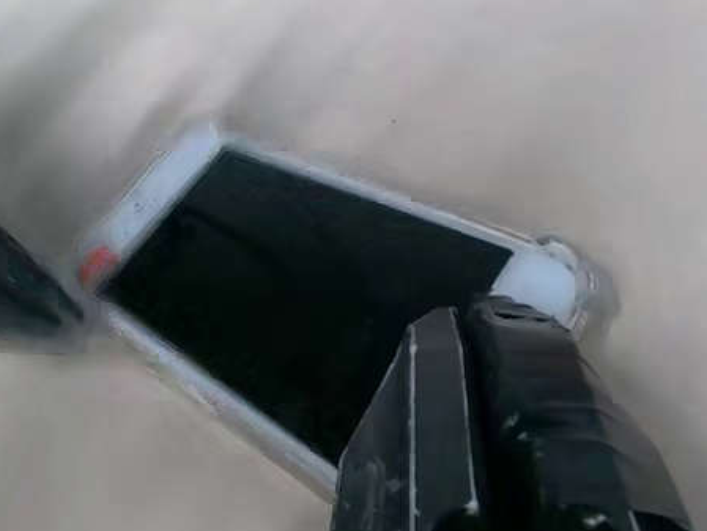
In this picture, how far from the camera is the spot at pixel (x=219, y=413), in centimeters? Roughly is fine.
Roughly 12 centimeters.
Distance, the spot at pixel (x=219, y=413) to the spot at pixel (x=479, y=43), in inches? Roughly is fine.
Roughly 4 inches.
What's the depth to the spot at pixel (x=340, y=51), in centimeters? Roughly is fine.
Roughly 17 centimeters.
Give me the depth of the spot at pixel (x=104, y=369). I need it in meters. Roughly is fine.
Roughly 0.13 meters.
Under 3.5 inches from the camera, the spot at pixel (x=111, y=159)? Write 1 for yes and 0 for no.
0
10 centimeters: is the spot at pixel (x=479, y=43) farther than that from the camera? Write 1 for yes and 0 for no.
1
